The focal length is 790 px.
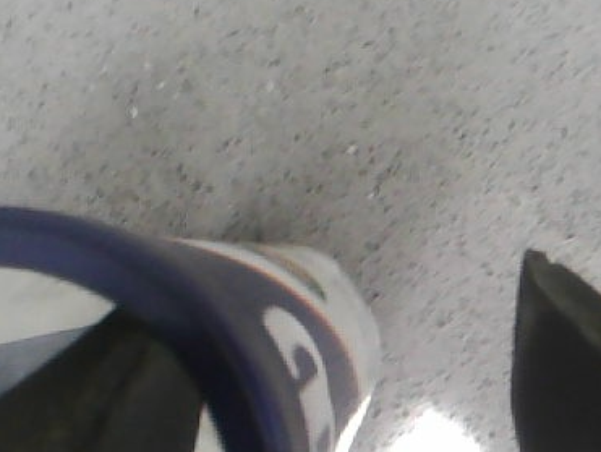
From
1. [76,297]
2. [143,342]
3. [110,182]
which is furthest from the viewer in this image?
[110,182]

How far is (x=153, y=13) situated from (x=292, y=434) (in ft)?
0.86

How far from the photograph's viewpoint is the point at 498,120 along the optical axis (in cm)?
33.3

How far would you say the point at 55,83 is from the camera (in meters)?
0.33

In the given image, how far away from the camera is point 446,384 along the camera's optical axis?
0.31 metres

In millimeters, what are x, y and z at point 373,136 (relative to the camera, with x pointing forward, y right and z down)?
(330, 30, -37)

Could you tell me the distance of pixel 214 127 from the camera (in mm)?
328

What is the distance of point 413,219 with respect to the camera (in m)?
0.32

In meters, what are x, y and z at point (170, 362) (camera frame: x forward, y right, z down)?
(0.105, -0.016, 0.017)

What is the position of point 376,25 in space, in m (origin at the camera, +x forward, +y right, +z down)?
(0.338, 0.033, -0.087)

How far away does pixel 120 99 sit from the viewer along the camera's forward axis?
0.33 m

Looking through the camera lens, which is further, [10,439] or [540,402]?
[540,402]

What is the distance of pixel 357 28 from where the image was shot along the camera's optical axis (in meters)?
0.34

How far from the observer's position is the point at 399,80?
33.4 cm

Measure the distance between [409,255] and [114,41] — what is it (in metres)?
0.15

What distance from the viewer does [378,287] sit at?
319mm

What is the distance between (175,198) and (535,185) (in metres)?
0.15

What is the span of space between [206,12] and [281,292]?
0.672ft

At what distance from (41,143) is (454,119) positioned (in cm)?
16.9

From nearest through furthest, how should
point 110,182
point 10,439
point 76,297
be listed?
point 10,439 → point 76,297 → point 110,182

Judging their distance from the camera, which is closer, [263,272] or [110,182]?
[263,272]

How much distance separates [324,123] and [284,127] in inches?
0.67

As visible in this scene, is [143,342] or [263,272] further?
[263,272]
